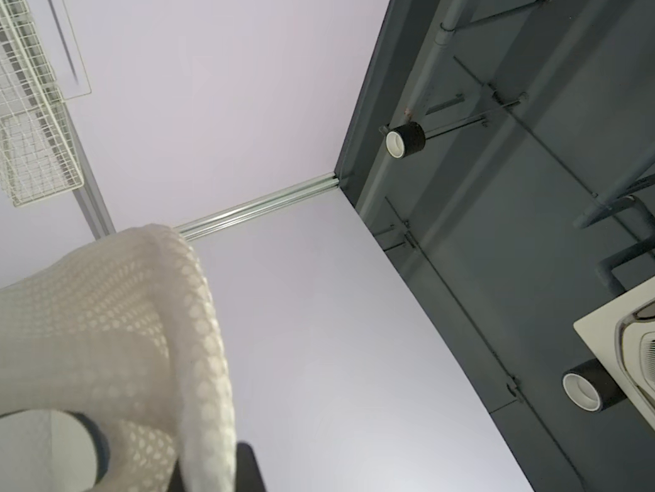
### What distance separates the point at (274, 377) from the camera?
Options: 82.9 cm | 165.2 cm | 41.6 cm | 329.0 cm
82.9 cm

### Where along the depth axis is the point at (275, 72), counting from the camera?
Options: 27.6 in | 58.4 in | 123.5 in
27.6 in

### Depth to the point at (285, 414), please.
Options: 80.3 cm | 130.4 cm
80.3 cm

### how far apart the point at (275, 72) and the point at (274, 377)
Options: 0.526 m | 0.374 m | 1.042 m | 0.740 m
0.526 m

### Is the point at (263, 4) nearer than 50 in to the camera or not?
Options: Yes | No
Yes

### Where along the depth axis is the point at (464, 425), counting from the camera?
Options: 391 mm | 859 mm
859 mm

